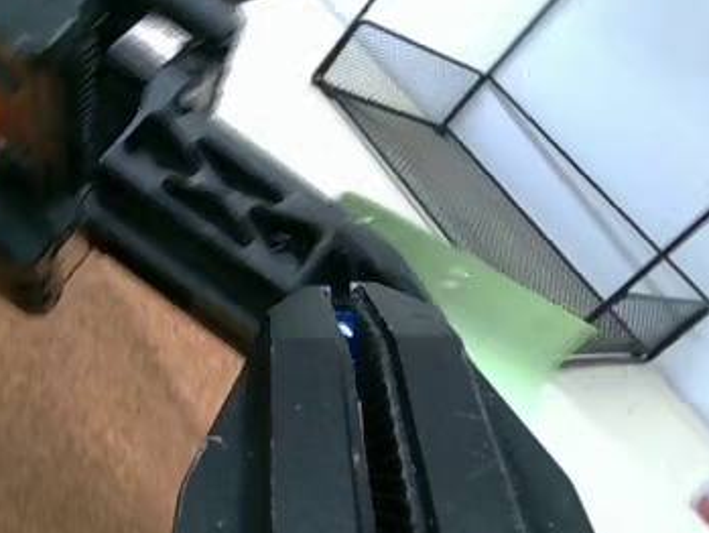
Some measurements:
What distance separates the surface at (336,123) from the camera? -> 22.5 inches
I'm trying to figure out if the surface at (224,198) or the surface at (584,157) is closer to the camera. Which? -> the surface at (224,198)
Depth reading at the surface at (368,139)? -> 23.0 inches
